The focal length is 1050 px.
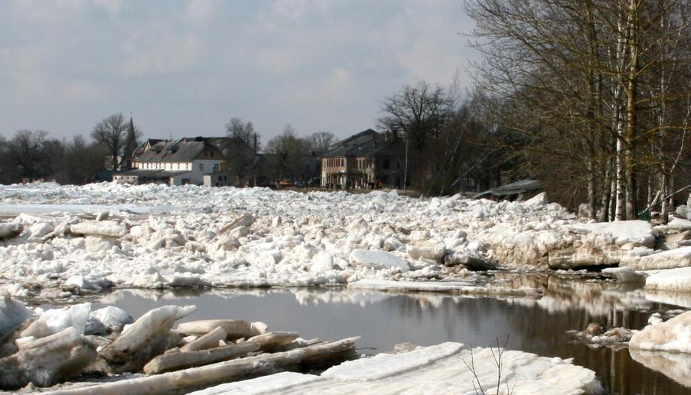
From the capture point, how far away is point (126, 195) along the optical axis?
43836 mm

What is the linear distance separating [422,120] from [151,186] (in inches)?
1229

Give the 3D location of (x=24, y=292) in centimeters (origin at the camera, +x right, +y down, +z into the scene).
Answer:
(-485, 145, 1653)

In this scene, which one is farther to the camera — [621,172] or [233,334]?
[621,172]

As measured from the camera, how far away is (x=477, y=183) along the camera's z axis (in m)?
59.1

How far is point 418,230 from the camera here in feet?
82.5

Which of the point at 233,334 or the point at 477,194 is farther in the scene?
the point at 477,194

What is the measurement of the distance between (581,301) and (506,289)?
1712mm

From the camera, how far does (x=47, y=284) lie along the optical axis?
1784 centimetres

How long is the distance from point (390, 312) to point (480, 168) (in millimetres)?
42862

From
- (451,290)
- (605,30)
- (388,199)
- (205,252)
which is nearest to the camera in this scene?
(451,290)

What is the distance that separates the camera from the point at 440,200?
36.2m

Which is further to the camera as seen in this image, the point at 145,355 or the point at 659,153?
the point at 659,153

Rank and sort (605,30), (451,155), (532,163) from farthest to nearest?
(451,155) > (532,163) > (605,30)

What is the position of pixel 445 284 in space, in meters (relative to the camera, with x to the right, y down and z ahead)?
(1.76, 1.52, 18.39)

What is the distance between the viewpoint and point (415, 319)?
1433 cm

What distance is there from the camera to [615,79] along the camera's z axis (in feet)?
77.3

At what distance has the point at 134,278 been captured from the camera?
1881cm

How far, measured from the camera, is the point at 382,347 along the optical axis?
1181 cm

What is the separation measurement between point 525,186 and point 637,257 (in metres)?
29.7

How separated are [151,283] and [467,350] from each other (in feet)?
29.3

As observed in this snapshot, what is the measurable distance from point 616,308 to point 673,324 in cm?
393

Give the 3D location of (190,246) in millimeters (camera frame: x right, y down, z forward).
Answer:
(-3115, 1007, 21806)
